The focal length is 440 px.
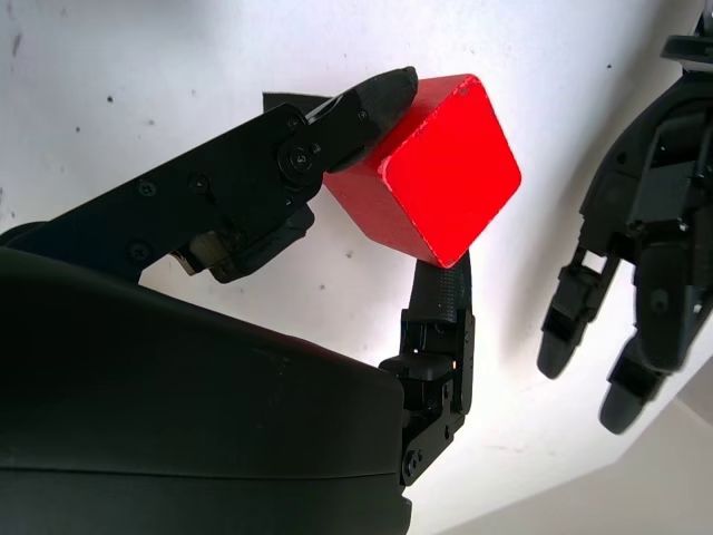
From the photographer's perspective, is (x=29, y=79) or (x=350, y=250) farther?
(x=350, y=250)

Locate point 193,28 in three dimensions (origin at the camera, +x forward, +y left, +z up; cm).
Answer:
(15.8, 6.3, 8.7)

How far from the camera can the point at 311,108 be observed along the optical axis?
192mm

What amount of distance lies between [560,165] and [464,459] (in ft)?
1.203

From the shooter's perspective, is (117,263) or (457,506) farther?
(457,506)

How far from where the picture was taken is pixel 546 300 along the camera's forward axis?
1.203 ft

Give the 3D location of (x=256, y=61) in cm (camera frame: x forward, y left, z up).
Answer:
(17.3, 4.3, 8.2)

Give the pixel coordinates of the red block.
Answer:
(440, 167)

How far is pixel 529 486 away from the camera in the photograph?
0.677 m

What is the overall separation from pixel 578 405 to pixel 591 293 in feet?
1.107

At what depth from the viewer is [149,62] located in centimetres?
15.9

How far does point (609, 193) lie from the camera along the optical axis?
239mm

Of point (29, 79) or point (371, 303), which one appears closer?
point (29, 79)

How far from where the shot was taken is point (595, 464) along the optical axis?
75.5cm

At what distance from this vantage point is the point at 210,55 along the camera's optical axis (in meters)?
0.165

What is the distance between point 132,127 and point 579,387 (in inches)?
20.34

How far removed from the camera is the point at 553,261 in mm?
336
